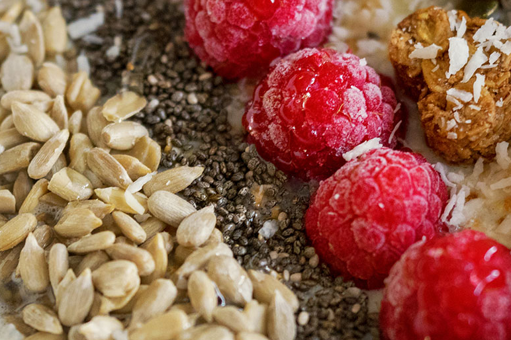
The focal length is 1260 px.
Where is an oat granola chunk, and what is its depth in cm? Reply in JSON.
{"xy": [466, 78], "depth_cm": 16.6}
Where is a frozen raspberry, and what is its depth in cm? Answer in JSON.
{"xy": [459, 305], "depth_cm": 15.3}
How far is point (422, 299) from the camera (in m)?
0.154
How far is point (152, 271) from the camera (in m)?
0.165
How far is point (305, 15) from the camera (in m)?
0.176
